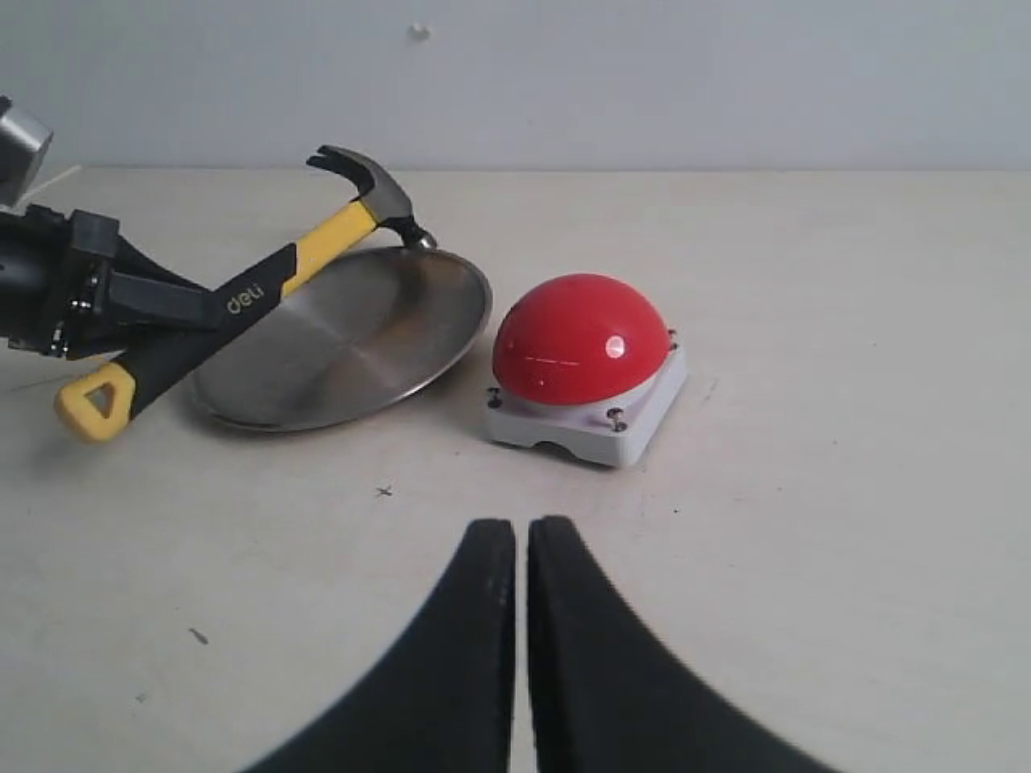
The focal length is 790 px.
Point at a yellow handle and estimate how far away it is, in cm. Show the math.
Position in the image: (94, 403)
Opposite edges: (85, 376), (115, 435)
Span in pixels = sqrt((115 - 85)^2 + (435 - 376)^2) = 66 px
Physical span: about 3.3 cm
Depth = focal length * physical span / span in pixels = 790 * 3.3 / 66 = 39.5 cm
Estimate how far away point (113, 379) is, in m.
0.406
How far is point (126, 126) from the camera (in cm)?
94.3
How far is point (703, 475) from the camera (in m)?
0.380
